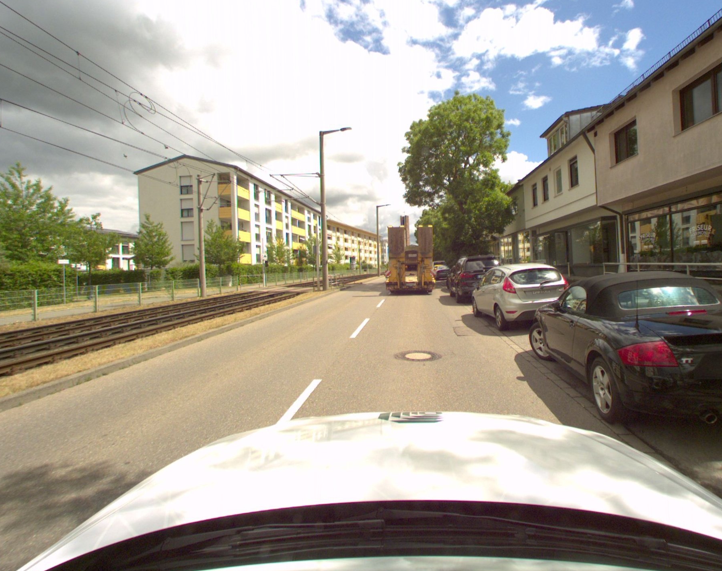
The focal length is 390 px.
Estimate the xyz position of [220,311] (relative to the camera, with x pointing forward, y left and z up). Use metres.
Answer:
(14.82, 4.92, -0.90)

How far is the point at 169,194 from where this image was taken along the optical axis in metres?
49.2

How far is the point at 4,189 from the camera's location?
26490 millimetres

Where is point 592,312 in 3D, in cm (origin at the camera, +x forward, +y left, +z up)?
(409, -259, -30)

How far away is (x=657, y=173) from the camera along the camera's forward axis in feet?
35.1

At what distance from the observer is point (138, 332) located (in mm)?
12170

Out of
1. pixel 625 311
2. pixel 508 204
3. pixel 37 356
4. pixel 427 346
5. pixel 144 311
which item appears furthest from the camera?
pixel 508 204

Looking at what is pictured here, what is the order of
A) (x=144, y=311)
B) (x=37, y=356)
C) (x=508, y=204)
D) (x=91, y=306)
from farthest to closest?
(x=508, y=204), (x=91, y=306), (x=144, y=311), (x=37, y=356)

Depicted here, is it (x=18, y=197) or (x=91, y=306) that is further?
(x=18, y=197)

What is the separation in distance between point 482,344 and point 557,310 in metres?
2.40

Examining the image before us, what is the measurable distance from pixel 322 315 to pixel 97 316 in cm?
980

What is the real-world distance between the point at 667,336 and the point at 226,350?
6939mm

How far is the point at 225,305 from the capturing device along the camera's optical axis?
18.5 meters

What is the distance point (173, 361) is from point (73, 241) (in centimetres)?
2738

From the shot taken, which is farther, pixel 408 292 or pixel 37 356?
pixel 408 292

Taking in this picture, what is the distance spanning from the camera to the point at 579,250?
1810 centimetres

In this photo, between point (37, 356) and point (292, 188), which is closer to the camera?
point (37, 356)

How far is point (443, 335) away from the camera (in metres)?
8.45

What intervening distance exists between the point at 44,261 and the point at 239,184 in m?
28.8

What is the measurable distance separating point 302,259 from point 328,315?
58566mm

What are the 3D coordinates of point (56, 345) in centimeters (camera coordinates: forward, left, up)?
(1011, 700, -135)

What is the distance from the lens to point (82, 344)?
411 inches

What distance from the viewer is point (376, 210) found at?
53.0 m
